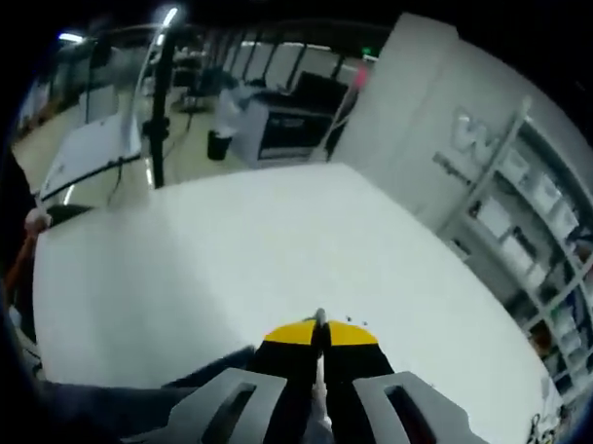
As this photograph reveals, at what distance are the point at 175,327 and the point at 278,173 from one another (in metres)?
0.522

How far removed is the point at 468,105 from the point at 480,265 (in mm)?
1814

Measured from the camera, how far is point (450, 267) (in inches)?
22.15

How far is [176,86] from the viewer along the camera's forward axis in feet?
10.551

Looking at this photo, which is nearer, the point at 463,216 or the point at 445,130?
the point at 463,216

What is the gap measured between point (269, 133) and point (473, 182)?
7.325 feet

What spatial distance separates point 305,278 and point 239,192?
10.85 inches

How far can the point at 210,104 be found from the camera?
3.455m

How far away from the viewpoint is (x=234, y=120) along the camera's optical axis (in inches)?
78.34

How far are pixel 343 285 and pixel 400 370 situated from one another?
206 millimetres

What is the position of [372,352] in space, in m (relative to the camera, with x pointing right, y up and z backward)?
(0.032, -0.056, -0.072)

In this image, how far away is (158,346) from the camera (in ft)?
0.649

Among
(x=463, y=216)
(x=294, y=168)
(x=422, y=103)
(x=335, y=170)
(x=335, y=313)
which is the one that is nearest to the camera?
(x=335, y=313)

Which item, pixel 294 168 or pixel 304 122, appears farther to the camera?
pixel 304 122

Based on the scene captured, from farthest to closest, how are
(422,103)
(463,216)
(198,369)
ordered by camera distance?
(422,103) > (463,216) > (198,369)

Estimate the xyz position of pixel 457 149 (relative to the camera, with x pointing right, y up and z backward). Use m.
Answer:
(1.705, 0.806, -1.634)

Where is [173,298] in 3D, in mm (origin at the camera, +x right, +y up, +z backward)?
(-190, -114, -261)

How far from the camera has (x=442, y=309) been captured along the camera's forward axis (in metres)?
0.403

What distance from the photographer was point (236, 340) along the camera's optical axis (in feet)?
0.818

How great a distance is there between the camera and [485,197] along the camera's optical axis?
1.353 m

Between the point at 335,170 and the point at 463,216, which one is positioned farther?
the point at 463,216

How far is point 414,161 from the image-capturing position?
6.625 feet

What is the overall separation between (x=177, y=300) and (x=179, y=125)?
336.9 cm
